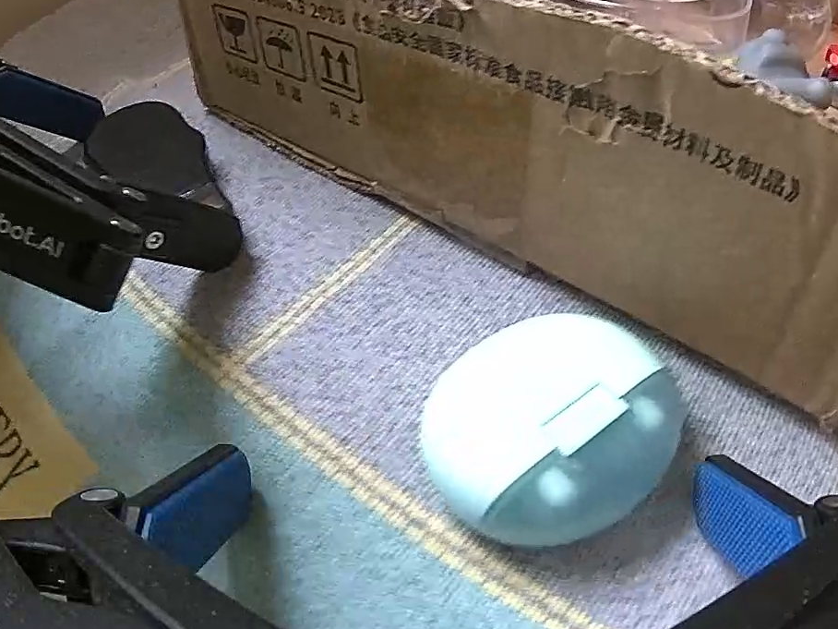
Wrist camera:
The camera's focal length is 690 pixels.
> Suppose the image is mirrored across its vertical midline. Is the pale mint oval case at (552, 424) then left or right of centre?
left
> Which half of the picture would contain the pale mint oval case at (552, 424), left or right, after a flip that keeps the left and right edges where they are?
right
